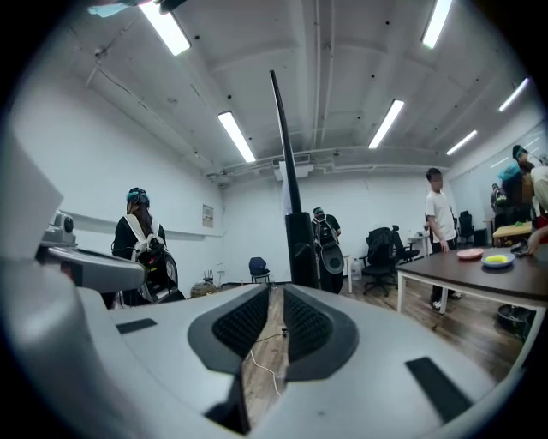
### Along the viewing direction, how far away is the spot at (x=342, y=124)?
From the lens, the spot at (x=342, y=124) is about 2.33 meters away.

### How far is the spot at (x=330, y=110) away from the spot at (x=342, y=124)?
The direct distance between the spot at (x=330, y=110) and the spot at (x=342, y=124) works out to 0.53 meters.

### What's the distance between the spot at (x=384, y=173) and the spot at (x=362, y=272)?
From the spot at (x=384, y=173) to the spot at (x=362, y=272) it is 2.87 meters.

